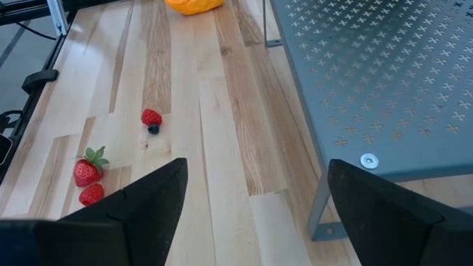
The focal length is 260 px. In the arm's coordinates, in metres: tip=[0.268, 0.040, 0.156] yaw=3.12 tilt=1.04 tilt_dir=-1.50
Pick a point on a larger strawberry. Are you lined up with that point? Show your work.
Larger strawberry: pixel (88, 168)
Spot straight below the gripper: (273, 258)
Gap right in the image: about -0.209 m
Gap up in the image: about 0.096 m
Image right, in the arm's axes = (cos(yaw), sin(yaw)) = (cos(3.12), sin(3.12)) = (-1.000, 0.022)
Image up, in the arm's axes = (-sin(yaw), cos(yaw)) = (-0.022, -1.000)
Move = gap right * image right + gap up * image up = -0.209 * (-1.000, 0.022) + 0.096 * (-0.022, -1.000) = (0.207, -0.101) m
New position = tip + move = (0.268, 0.040) + (0.207, -0.101) = (0.475, -0.061) m
Length of the move = sqrt(0.207^2 + (-0.101)^2) = 0.230 m
Lined up (within 0.02 m)? 0.230 >= 0.02, so no
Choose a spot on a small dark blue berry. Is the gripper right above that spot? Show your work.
Small dark blue berry: pixel (152, 129)
Spot straight below the gripper: (273, 258)
Gap right in the image: about -0.150 m
Gap up in the image: about 0.162 m
Image right, in the arm's axes = (cos(yaw), sin(yaw)) = (cos(3.12), sin(3.12)) = (-1.000, 0.022)
Image up, in the arm's axes = (-sin(yaw), cos(yaw)) = (-0.022, -1.000)
Move = gap right * image right + gap up * image up = -0.150 * (-1.000, 0.022) + 0.162 * (-0.022, -1.000) = (0.146, -0.165) m
New position = tip + move = (0.268, 0.040) + (0.146, -0.165) = (0.414, -0.125) m
Length of the move = sqrt(0.146^2 + (-0.165)^2) = 0.220 m
Lined up (within 0.02 m)? 0.220 >= 0.02, so no
